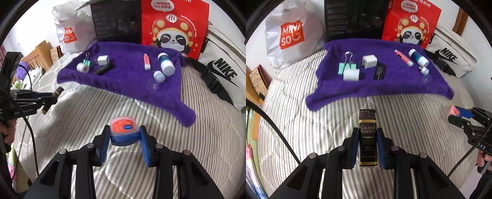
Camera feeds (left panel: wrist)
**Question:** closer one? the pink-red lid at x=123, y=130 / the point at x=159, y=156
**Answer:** The point at x=159, y=156

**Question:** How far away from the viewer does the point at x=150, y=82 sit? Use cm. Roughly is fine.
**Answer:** Roughly 22 centimetres

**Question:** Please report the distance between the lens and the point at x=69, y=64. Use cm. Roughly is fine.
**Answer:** Roughly 26 centimetres

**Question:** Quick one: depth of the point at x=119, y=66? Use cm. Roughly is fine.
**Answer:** Roughly 27 centimetres

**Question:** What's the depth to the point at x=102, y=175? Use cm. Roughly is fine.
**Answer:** Roughly 12 centimetres

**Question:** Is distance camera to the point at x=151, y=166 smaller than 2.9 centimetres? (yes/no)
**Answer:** No

